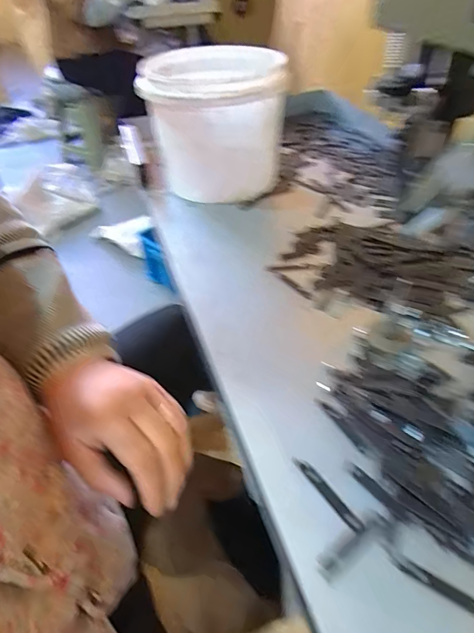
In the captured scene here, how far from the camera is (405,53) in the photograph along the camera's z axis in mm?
258

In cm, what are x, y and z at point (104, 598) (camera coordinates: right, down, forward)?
(-9.7, 20.7, 31.3)

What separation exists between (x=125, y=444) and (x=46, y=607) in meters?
0.10

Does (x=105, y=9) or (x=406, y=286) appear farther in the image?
(x=105, y=9)

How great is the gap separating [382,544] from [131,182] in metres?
2.43

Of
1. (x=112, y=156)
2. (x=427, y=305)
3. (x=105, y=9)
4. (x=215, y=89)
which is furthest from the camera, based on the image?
(x=112, y=156)

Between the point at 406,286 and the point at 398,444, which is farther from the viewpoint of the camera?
the point at 406,286

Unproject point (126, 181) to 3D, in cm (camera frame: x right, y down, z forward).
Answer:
(-62.5, -76.4, 240.9)

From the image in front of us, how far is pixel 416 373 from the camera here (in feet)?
1.15

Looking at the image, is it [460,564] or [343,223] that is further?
[343,223]

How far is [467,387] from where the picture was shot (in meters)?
0.34

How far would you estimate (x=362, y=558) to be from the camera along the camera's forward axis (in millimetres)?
252

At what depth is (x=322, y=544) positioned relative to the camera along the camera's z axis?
261 mm

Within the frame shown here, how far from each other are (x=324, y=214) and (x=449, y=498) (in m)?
0.37

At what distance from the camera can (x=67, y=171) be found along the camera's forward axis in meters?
2.27

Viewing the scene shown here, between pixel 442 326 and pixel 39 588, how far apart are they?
0.36 metres

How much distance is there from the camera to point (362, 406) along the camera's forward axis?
1.080 ft

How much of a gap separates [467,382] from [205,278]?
0.27 m

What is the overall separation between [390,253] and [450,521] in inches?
11.21

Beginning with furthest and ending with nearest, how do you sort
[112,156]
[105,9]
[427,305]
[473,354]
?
[112,156]
[105,9]
[427,305]
[473,354]

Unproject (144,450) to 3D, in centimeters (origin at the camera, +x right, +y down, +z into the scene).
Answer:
(-6.1, 8.8, 28.1)

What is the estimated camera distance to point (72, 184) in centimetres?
225.4

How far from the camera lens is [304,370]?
0.36 meters
